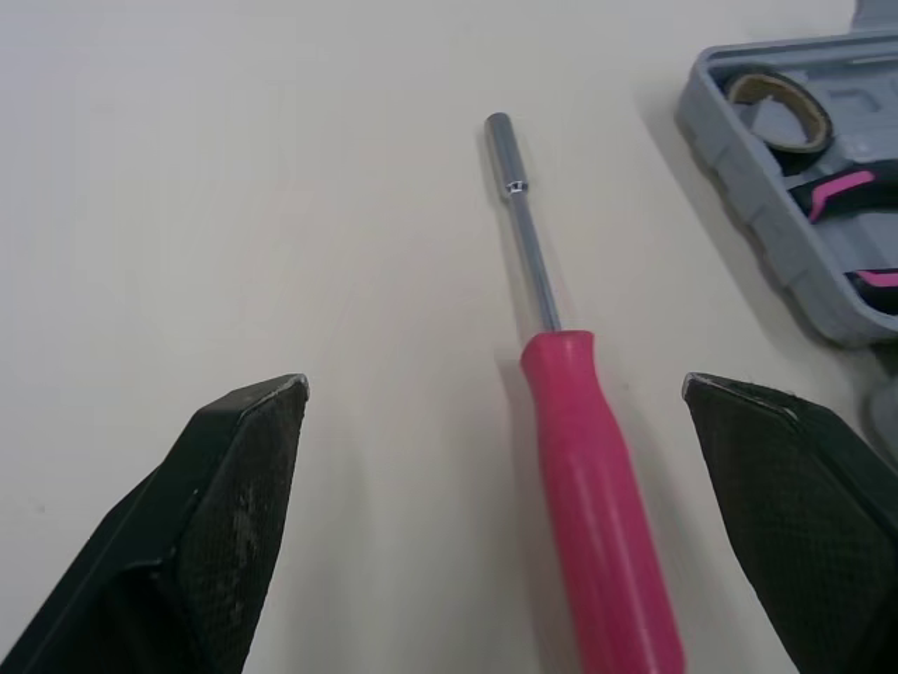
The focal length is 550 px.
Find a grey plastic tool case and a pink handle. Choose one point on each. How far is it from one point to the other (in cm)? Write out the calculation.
Grey plastic tool case: at (849, 70), depth: about 21.7 cm
Pink handle: at (625, 625), depth: about 11.3 cm
Gap across the image: about 20.6 cm
Depth gap = 21.7 - 11.3 = 10.4 cm
Straight-line distance = sqrt(gap across the image^2 + depth gap^2) = sqrt(20.6^2 + 10.4^2) = 23.1 cm
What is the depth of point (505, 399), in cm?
15.2
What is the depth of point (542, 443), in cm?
13.7
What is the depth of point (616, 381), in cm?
15.8
